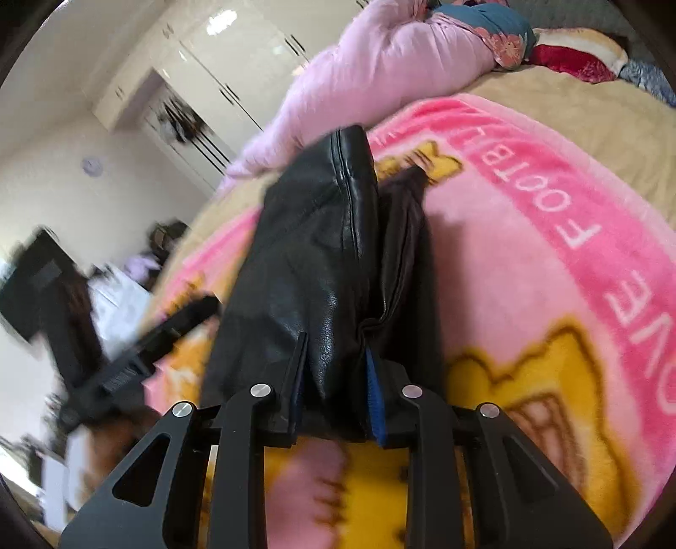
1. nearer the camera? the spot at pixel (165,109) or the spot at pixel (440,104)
The spot at pixel (440,104)
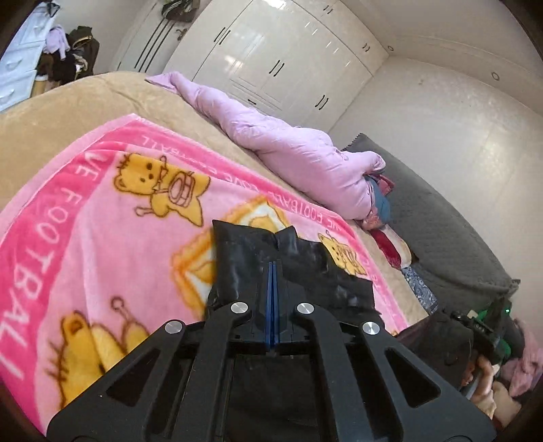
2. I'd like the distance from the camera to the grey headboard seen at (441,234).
About 1.14 m
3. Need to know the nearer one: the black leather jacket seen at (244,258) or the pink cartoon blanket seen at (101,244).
The pink cartoon blanket
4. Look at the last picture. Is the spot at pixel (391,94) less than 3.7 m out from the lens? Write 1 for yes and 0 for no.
1
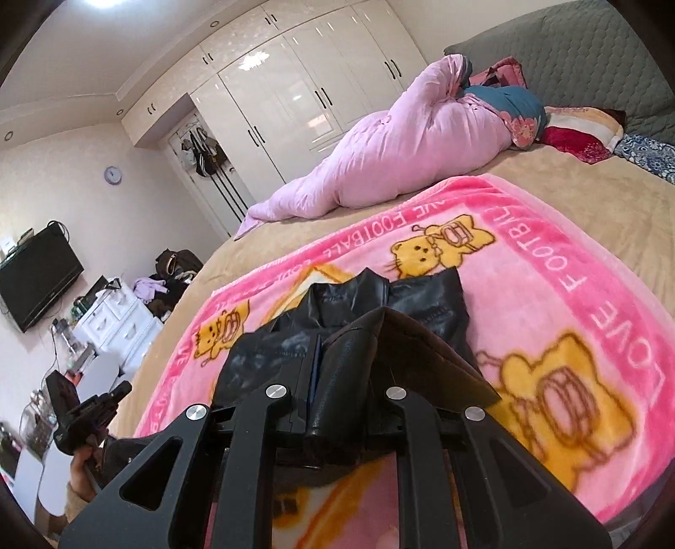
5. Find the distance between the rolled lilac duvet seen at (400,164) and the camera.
About 0.73 m
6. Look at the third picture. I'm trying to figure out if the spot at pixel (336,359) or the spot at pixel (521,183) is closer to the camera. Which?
The spot at pixel (336,359)
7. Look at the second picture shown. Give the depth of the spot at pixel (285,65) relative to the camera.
About 2.09 m
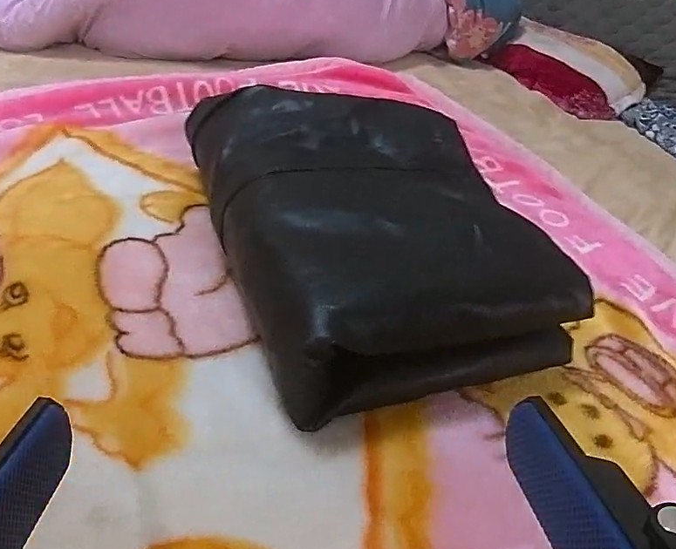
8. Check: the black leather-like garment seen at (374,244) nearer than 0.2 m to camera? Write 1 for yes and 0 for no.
0
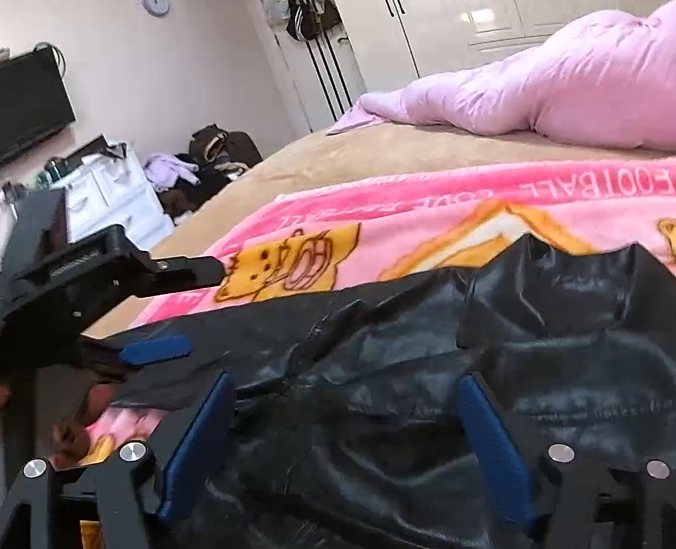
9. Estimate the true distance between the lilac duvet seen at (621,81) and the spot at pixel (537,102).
About 0.21 m
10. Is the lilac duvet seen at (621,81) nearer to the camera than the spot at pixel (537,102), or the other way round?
The lilac duvet seen at (621,81)
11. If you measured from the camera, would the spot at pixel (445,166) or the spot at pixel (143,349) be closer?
The spot at pixel (143,349)
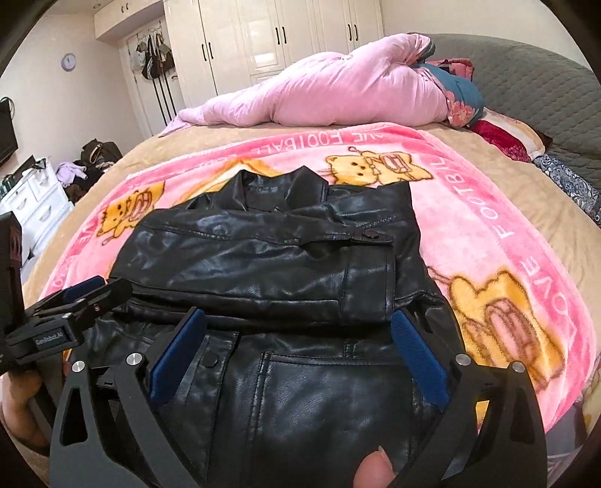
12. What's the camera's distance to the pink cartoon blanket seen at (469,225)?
About 0.28 m
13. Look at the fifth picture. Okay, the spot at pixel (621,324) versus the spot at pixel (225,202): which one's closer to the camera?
The spot at pixel (621,324)
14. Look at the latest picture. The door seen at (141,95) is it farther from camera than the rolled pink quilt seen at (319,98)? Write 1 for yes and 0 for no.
1
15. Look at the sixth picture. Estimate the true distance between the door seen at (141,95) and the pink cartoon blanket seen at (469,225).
About 3.74 m
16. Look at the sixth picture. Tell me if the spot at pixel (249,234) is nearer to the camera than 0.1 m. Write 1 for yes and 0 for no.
0
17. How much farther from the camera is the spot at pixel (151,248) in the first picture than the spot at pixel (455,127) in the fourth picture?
1.62 m
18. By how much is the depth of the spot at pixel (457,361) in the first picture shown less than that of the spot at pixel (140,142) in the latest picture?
2.40 m
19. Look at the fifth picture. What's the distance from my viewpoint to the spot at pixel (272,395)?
About 0.29 m
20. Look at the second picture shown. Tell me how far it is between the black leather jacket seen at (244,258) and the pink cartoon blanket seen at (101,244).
About 0.22 m
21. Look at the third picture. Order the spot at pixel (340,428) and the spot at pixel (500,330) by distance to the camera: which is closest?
The spot at pixel (340,428)
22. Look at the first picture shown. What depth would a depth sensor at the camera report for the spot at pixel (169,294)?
About 0.78 m
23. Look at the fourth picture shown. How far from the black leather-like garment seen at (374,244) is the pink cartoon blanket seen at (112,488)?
About 0.20 m
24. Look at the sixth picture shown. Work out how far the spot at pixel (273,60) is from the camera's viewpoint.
About 1.86 m
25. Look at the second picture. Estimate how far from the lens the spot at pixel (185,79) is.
About 1.14 m
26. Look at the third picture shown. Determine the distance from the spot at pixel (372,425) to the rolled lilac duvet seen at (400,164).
About 0.79 m
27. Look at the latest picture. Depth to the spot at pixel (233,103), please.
About 0.87 m
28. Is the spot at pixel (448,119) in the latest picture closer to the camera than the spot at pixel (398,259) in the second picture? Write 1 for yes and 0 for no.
1
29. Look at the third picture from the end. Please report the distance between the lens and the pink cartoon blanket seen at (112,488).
About 0.24 m
